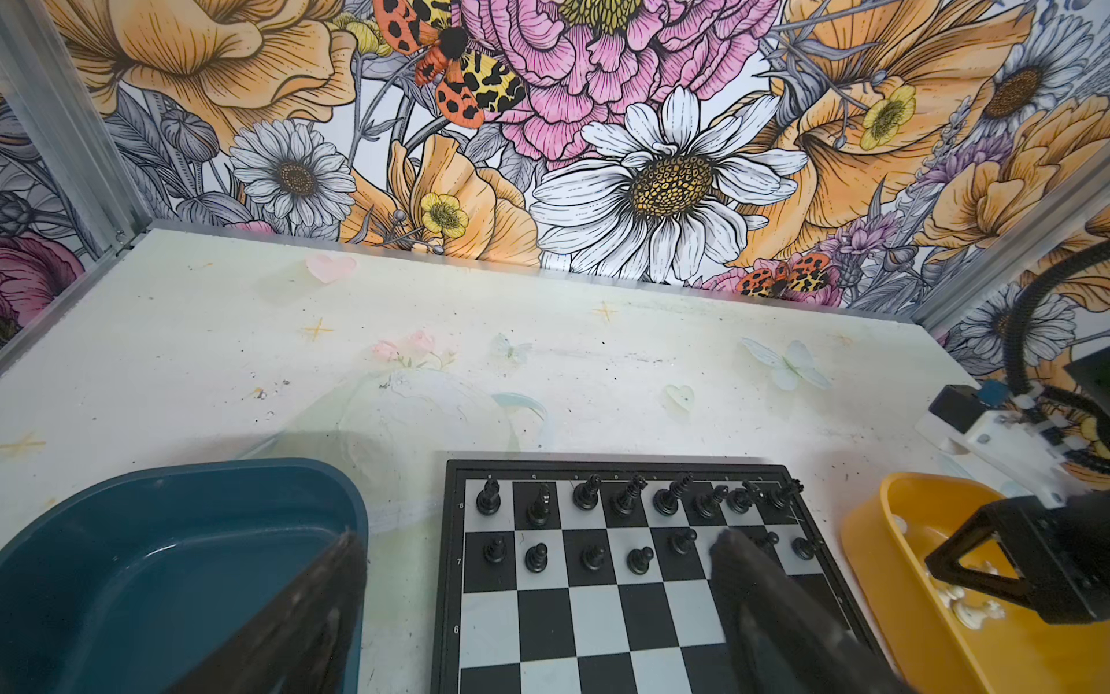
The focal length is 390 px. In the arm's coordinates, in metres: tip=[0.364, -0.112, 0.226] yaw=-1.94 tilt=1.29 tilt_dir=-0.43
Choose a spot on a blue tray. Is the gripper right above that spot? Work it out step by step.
Blue tray: at (136, 574)
Spot straight below the gripper: (463, 692)
Error right in the picture ≈ -0.203 m
Error up in the picture ≈ 0.047 m
Picture right, in the arm's axes = (cos(yaw), sin(yaw)) = (cos(-1.94), sin(-1.94)) = (-0.361, -0.933)
Picture up, in the arm's axes = (-sin(yaw), cos(yaw)) = (0.933, -0.361)
Move = error right * picture right + error up * picture up = -0.203 * (-0.361, -0.933) + 0.047 * (0.933, -0.361) = (0.117, 0.172) m
Goal = tip + move = (0.364, -0.112) + (0.117, 0.172) = (0.481, 0.060) m
Distance to move = sqrt(0.117^2 + 0.172^2) = 0.208 m
Lined up (within 0.02 m)? 0.208 >= 0.02, so no
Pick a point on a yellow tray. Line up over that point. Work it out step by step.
Yellow tray: at (938, 666)
Spot straight below the gripper: (463, 692)
Error right in the picture ≈ 0.306 m
Error up in the picture ≈ 0.011 m
Picture right, in the arm's axes = (cos(yaw), sin(yaw)) = (cos(-1.94), sin(-1.94)) = (-0.361, -0.933)
Picture up, in the arm's axes = (-sin(yaw), cos(yaw)) = (0.933, -0.361)
Move = error right * picture right + error up * picture up = 0.306 * (-0.361, -0.933) + 0.011 * (0.933, -0.361) = (-0.100, -0.289) m
Goal = tip + move = (0.364, -0.112) + (-0.100, -0.289) = (0.264, -0.401) m
Distance to move = sqrt((-0.100)^2 + (-0.289)^2) = 0.306 m
Lined up to begin with (within 0.02 m)? 0.306 >= 0.02, so no
